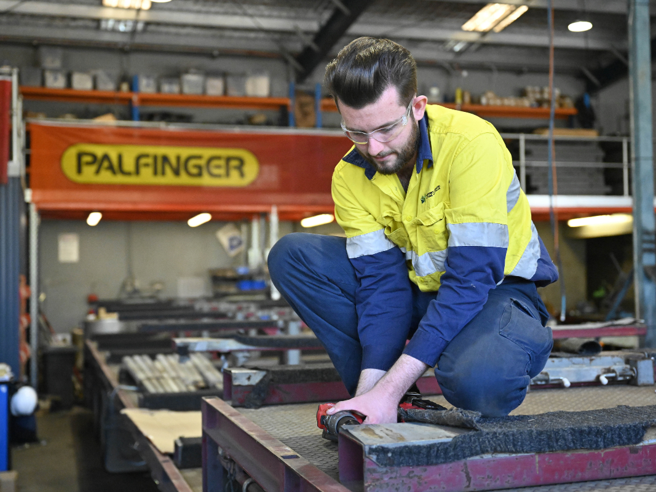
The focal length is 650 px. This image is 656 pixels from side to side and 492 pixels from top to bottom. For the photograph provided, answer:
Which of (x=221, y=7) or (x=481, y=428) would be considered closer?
(x=481, y=428)

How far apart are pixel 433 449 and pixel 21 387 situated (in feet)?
14.0

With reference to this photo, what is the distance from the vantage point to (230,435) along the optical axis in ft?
5.59

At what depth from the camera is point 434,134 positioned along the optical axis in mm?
1528

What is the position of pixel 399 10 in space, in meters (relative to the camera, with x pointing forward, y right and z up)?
(9.18, 1.00, 3.31)

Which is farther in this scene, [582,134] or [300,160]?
[582,134]

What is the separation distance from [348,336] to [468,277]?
464 mm

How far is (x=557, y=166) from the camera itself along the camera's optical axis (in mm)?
9308

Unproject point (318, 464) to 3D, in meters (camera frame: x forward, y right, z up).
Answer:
(1.29, -0.02, -0.43)

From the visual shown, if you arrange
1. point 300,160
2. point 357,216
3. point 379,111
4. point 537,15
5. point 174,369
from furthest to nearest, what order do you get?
point 537,15 > point 300,160 > point 174,369 > point 357,216 > point 379,111

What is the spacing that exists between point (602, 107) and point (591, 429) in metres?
11.4

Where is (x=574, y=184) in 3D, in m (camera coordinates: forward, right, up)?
(9.18, 3.44, 0.86)

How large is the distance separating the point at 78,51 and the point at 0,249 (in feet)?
16.6

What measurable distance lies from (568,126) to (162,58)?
682 centimetres

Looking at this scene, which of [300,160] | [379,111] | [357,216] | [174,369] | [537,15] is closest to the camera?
[379,111]

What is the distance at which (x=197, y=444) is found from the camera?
2.29 metres

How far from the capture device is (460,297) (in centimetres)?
136

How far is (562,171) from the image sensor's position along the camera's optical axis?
9.23 metres

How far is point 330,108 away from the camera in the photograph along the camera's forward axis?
10293 millimetres

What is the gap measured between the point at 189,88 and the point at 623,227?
6.73 meters

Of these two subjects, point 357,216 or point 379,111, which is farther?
point 357,216

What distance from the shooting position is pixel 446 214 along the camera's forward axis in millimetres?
1426

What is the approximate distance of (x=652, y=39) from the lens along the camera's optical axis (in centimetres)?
1021
